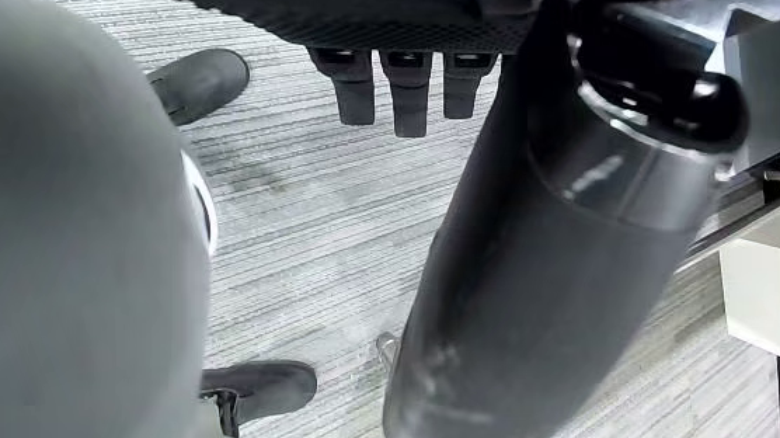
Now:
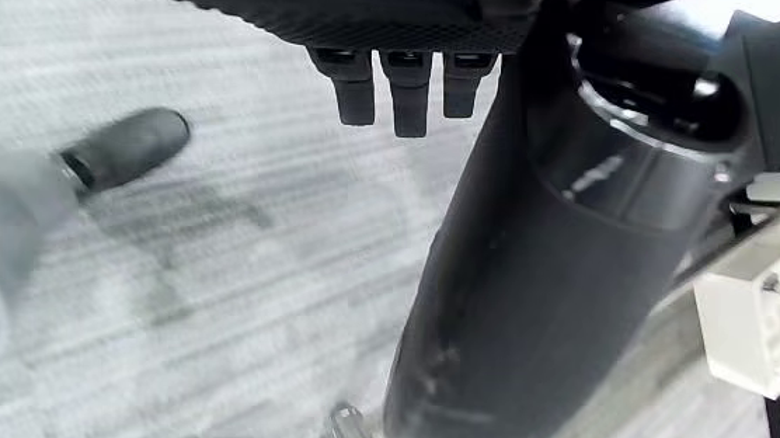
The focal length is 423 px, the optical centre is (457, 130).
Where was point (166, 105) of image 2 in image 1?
[229, 48]
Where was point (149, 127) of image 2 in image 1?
[212, 66]
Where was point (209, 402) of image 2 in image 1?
[269, 324]
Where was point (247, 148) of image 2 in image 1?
[303, 92]
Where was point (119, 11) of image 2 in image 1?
out of view
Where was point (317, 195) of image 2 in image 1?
[367, 141]
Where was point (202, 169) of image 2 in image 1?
[262, 111]
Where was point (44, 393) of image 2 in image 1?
hidden
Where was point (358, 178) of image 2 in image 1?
hidden
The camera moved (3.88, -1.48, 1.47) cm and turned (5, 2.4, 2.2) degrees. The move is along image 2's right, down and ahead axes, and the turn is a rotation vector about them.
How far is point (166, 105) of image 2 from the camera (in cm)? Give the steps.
In image 1: (229, 48)
Lens distortion: small
Without the rotation = (229, 48) rotated by (-5, -2.4, -2.2) degrees = (206, 93)
Parallax in x = 206 - 166 = 40 px
Pixels from centre = 206 - 457 = -251 px
Depth = (focal length · move right - pixels from centre · move ahead) / parallax = (423 · 3.88 - (-251) · 1.47) / 40 = (1641.24 - (-368.97)) / 40 = 2010.21 / 40 = 50.3 cm
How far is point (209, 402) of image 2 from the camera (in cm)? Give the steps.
In image 1: (269, 324)
Lens distortion: small
Without the rotation = (269, 324) rotated by (-5, -2.4, -2.2) degrees = (247, 383)
Parallax in x = 247 - 209 = 38 px
Pixels from centre = 247 - 457 = -210 px
Depth = (focal length · move right - pixels from centre · move ahead) / parallax = (423 · 3.88 - (-210) · 1.47) / 38 = (1641.24 - (-308.7)) / 38 = 1949.94 / 38 = 51.3 cm
